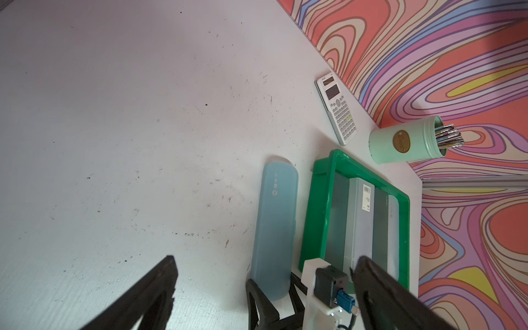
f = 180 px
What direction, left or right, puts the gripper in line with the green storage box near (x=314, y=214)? right
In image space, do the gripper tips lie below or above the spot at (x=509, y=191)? below
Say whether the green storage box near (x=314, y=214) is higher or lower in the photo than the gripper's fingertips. higher
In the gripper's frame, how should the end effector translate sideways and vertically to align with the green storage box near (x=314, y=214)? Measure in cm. right by 9.9 cm, then down by 16.2 cm
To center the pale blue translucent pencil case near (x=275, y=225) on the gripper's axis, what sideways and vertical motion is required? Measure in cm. right by 2.0 cm, then down by 15.2 cm
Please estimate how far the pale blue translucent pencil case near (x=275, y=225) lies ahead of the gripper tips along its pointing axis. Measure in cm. approx. 18.1 cm
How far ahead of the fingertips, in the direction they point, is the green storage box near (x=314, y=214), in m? approx. 0.219 m
